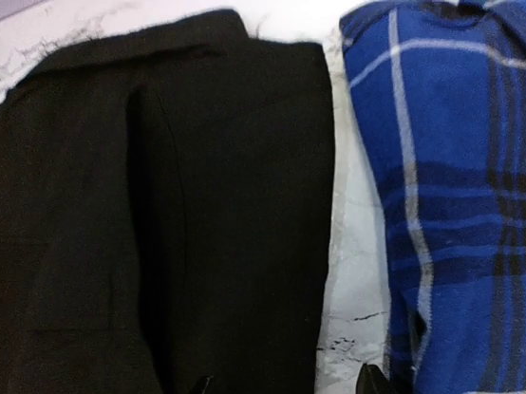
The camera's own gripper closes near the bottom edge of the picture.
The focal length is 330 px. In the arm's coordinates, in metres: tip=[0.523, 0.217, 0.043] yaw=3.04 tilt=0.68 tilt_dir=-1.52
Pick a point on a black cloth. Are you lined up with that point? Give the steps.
Black cloth: at (156, 163)
Going straight down, the gripper lands at: (285, 372)
Gap right in the picture ≈ -0.055 m
Gap up in the picture ≈ 0.088 m
Picture right, in the arm's axes = (cos(yaw), sin(yaw)) = (cos(3.04), sin(3.04)) = (-0.995, 0.101)
Picture up, in the arm's axes = (-sin(yaw), cos(yaw)) = (-0.101, -0.995)
Move = gap right · picture right + gap up · picture up = -0.055 · (-0.995, 0.101) + 0.088 · (-0.101, -0.995) = (0.046, -0.093) m
Goal = tip + move = (0.523, 0.217) + (0.046, -0.093) = (0.569, 0.124) m
Distance to move = √(0.046² + (-0.093)²) = 0.104 m
Lined up (within 0.02 m)? 0.104 ≥ 0.02, so no
